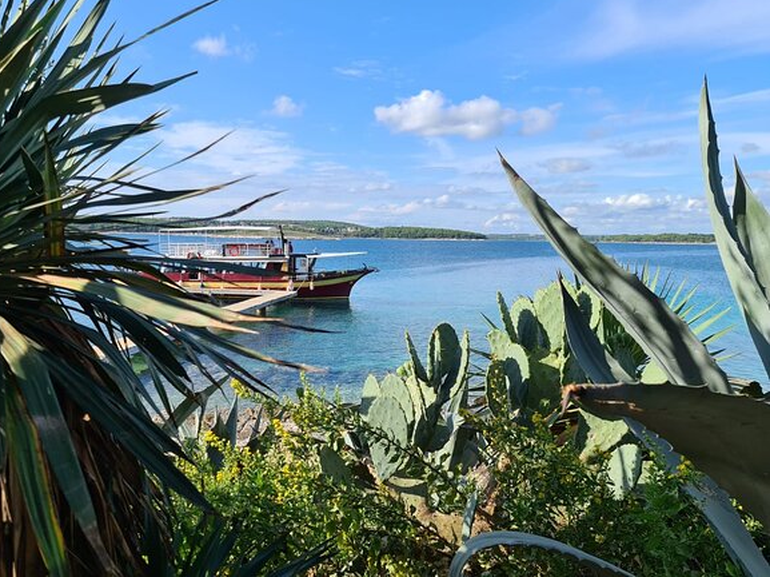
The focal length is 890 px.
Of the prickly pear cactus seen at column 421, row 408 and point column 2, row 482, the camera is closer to point column 2, row 482.
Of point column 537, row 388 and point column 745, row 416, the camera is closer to point column 745, row 416.
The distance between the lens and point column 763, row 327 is 12.9 ft.
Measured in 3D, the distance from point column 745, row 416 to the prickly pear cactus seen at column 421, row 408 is 5.3 ft.
